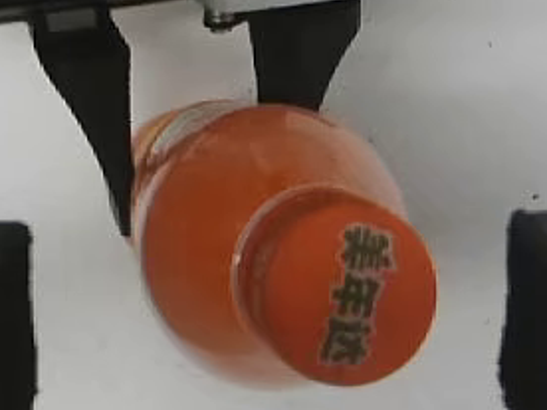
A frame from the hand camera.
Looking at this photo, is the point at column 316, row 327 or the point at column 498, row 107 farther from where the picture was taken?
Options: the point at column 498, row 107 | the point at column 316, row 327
the point at column 498, row 107
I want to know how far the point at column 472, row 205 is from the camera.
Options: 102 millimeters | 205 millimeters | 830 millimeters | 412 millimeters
412 millimeters
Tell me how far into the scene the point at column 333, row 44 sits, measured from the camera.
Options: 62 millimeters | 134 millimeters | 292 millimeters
292 millimeters
